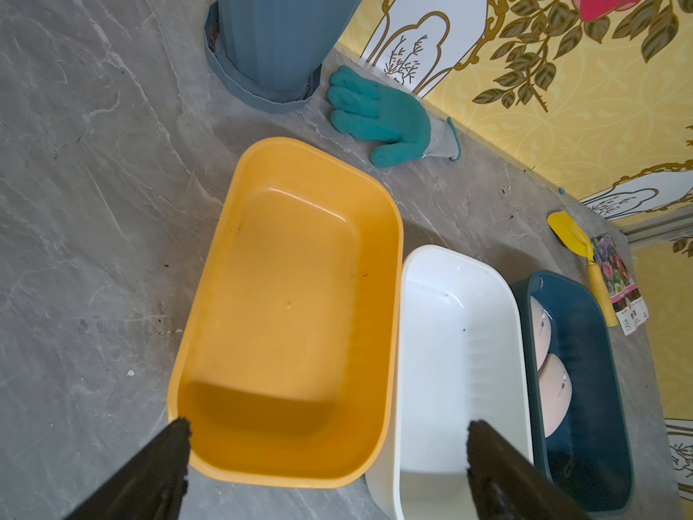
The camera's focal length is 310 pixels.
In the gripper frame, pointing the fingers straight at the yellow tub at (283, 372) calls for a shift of 1.4 in to the left and 4.6 in down.
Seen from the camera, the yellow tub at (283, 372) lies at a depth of 10.8 in.
